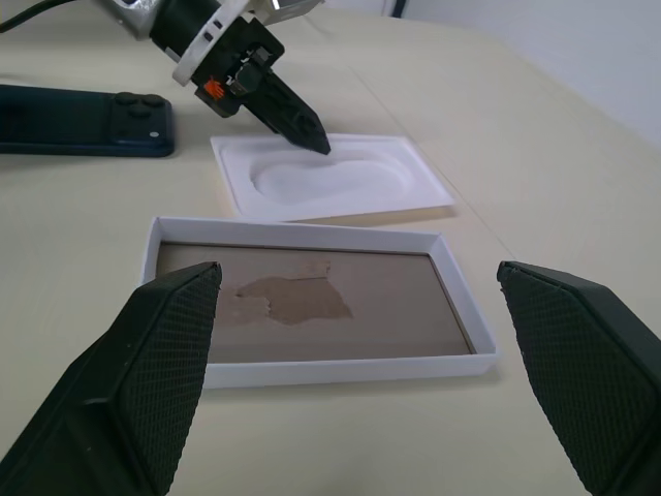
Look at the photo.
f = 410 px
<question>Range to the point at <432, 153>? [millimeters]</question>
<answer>366 millimeters</answer>
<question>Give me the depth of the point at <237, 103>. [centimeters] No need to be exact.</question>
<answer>29 centimeters</answer>
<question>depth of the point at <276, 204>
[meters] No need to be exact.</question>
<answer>0.27 meters</answer>
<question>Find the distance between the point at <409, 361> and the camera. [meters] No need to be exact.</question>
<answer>0.19 meters</answer>
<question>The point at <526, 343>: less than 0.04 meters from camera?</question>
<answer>nope</answer>
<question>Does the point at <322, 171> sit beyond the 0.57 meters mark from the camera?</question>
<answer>nope</answer>
